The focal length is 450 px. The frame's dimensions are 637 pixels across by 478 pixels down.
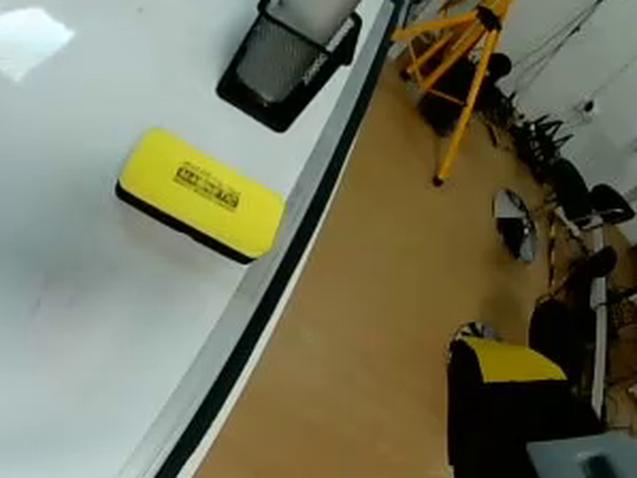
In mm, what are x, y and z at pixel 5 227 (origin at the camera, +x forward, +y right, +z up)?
(227, -189, 0)

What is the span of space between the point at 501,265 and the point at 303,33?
180.3cm

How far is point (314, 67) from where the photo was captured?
1.091ft

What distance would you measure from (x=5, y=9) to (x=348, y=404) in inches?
48.05

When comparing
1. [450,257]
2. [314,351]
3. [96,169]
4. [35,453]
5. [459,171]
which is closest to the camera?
[35,453]

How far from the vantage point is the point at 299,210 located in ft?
1.18

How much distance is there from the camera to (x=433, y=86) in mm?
1901

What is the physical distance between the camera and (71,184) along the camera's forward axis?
26.1cm

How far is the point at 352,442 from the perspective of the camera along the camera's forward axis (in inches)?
47.12

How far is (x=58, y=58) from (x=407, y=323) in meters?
1.34

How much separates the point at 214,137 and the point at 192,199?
81 mm

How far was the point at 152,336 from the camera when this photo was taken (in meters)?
0.26

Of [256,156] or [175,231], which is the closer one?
[175,231]

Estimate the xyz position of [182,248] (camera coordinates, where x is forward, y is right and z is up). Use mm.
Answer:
(291, -90, -7)

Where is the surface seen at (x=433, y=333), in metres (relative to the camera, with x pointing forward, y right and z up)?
(1.507, 0.407, -0.333)

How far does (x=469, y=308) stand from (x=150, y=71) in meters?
1.57

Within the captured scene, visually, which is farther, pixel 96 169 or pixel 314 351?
pixel 314 351

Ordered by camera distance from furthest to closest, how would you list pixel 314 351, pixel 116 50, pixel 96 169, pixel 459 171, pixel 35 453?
pixel 459 171 > pixel 314 351 > pixel 116 50 > pixel 96 169 > pixel 35 453

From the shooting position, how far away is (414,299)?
4.957 feet

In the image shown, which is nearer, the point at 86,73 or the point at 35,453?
the point at 35,453

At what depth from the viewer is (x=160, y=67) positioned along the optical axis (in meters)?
0.34

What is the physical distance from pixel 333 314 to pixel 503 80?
75.05 inches

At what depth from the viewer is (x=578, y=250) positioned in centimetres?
241.0
